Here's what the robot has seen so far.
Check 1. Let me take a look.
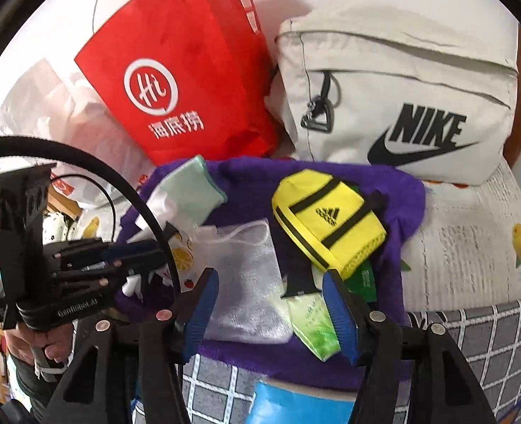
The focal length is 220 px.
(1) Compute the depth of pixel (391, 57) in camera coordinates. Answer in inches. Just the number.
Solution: 5.5
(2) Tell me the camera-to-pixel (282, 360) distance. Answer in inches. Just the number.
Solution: 5.6
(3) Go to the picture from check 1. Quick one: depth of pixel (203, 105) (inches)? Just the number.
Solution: 8.8
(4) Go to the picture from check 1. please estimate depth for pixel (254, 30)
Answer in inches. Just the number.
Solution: 7.8
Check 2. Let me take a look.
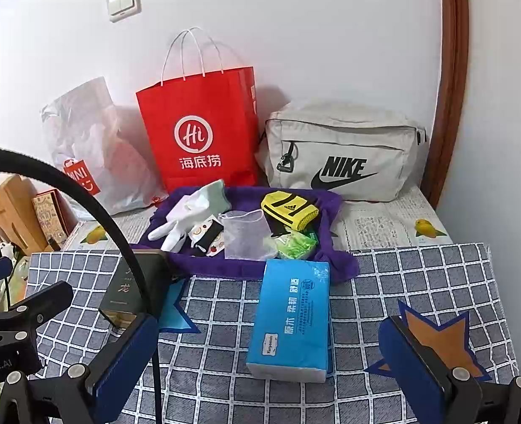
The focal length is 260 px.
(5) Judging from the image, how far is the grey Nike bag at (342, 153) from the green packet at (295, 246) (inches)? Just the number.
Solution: 8.8
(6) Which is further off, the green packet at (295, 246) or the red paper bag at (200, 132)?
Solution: red paper bag
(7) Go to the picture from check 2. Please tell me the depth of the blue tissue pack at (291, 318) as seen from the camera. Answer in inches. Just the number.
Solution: 10.8
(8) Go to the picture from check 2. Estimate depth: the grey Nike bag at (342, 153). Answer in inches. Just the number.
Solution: 19.5
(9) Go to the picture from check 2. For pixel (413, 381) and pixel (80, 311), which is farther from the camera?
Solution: pixel (80, 311)
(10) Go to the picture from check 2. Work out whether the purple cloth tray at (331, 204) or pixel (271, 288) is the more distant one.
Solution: purple cloth tray at (331, 204)
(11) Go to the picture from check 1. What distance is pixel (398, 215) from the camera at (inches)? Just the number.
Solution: 6.5
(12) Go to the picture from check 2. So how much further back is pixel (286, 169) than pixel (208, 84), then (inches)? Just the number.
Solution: 2.9
